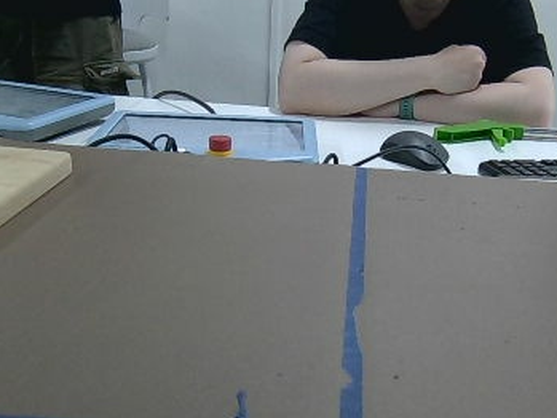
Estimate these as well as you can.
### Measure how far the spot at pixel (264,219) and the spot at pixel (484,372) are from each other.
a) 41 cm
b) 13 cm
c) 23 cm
c

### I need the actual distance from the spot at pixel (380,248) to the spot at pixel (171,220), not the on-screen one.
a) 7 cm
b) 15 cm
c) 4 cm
b

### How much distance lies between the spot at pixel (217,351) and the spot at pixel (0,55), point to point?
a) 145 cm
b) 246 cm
a

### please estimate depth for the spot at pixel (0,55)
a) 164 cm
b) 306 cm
a

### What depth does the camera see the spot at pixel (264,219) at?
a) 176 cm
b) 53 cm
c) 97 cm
b

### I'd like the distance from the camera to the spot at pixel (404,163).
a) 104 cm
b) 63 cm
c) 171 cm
a

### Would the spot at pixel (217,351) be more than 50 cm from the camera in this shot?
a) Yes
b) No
b

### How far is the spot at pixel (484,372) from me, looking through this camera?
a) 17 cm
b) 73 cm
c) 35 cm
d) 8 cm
c

